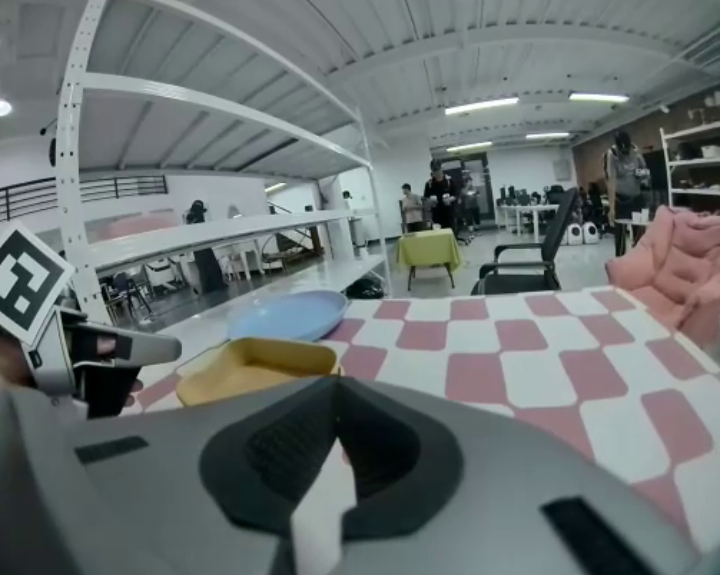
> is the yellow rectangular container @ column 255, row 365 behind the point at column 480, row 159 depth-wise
no
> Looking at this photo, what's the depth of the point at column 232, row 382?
231 mm
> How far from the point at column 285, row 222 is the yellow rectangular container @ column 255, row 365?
645 mm
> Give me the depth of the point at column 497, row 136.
4178 mm
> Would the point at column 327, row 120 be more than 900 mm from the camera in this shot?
yes
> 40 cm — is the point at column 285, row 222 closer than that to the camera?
no
